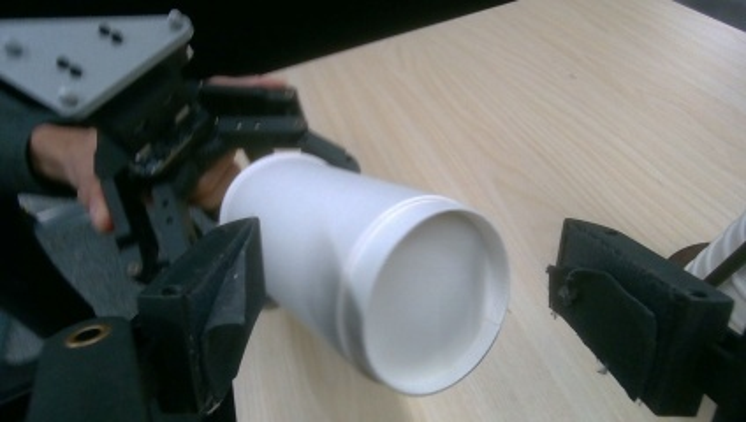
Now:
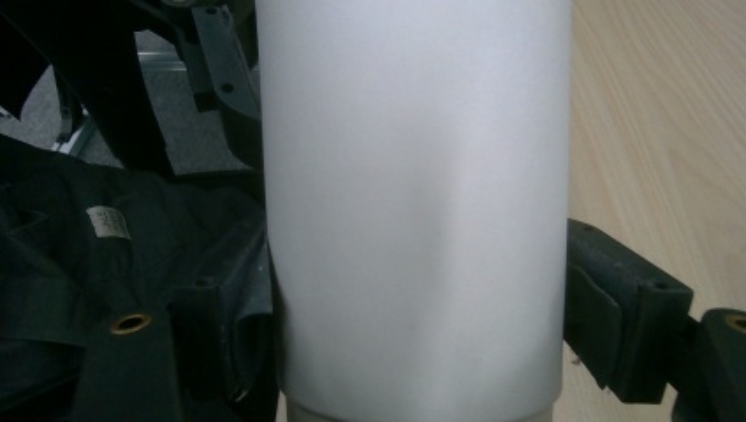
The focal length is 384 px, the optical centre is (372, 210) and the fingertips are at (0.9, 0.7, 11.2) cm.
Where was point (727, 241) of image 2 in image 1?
[549, 237]
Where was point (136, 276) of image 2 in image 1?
out of view
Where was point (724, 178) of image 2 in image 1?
[536, 188]
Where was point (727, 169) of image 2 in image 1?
[536, 181]
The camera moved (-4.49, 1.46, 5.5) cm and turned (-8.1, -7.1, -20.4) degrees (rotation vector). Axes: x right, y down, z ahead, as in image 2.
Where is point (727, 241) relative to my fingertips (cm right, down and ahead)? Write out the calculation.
Same point in image 1: (549, 237)
Lens distortion: small
Corrected for the turn = (549, 237) rotated by (8.1, 7.1, 20.4) degrees = (595, 256)
Shift in x = 595 - 727 = -132 px
Pixels from centre = 595 - 372 = 223 px
Depth = (focal length * move right - pixels from centre * move ahead) / shift = (384 * (-4.49) - 223 * 5.5) / (-132) = (-1724.16 - 1226.5) / (-132) = -2950.66 / (-132) = 22.4 cm
Right of the camera ≈ 21.0 cm
Down from the camera ≈ 1.8 cm
From the fingertips = (right, down, depth) - fingertips = (21.0, 1.8, 22.4) - (0.9, 0.7, 11.2) = (20.1, 1.1, 11.2) cm
Would closing now pinch that exact spot? no
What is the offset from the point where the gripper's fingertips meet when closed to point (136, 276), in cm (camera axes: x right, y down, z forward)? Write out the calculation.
Same point in image 1: out of view, so can't triangulate
Depth ≈ 29.3 cm
Right of the camera ≈ -18.2 cm
Down from the camera ≈ 5.1 cm
From the fingertips = (right, down, depth) - fingertips = (-18.2, 5.1, 29.3) - (0.9, 0.7, 11.2) = (-19.1, 4.4, 18.1) cm
Would closing now pinch that exact spot? no
